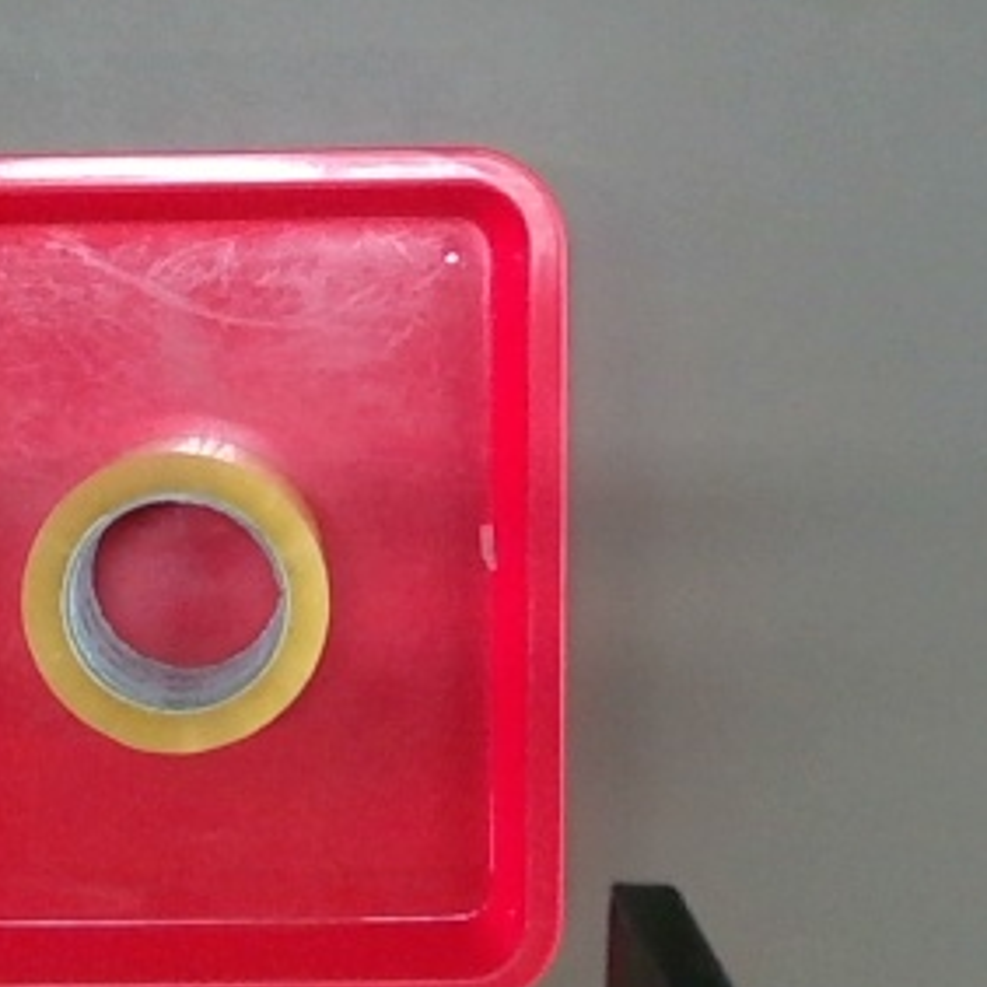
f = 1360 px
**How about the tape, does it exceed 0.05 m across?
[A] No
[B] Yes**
[B]

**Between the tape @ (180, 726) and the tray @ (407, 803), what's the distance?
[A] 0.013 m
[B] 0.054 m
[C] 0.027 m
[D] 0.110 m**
[D]

